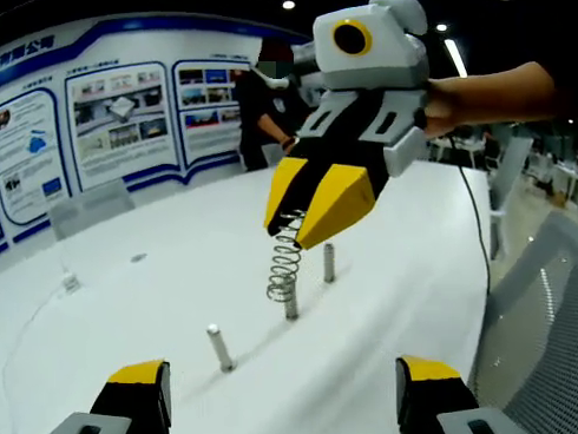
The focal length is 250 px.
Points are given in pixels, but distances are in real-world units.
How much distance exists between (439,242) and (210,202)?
2.328ft

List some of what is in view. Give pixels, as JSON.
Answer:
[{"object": "spring", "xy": [284, 265]}]

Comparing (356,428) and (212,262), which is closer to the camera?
(356,428)

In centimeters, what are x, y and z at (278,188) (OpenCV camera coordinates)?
(-0.6, -1.6, 14.0)

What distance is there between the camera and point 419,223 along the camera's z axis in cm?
51.2

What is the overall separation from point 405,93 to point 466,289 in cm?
29.1

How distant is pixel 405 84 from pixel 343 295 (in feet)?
0.856

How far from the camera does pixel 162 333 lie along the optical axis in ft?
0.866

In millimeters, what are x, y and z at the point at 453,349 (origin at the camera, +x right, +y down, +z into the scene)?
(179, 135, 197)

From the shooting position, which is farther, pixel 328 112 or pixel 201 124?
pixel 201 124

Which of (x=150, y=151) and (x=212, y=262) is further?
(x=150, y=151)

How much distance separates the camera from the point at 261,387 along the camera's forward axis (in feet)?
0.629

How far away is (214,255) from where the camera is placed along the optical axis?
46.0cm

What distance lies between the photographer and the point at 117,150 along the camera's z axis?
1688 mm

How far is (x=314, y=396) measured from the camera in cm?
17.8

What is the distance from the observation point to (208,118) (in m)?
2.261

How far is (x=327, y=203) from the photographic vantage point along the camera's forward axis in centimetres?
11.8

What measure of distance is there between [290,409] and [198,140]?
95.50 inches
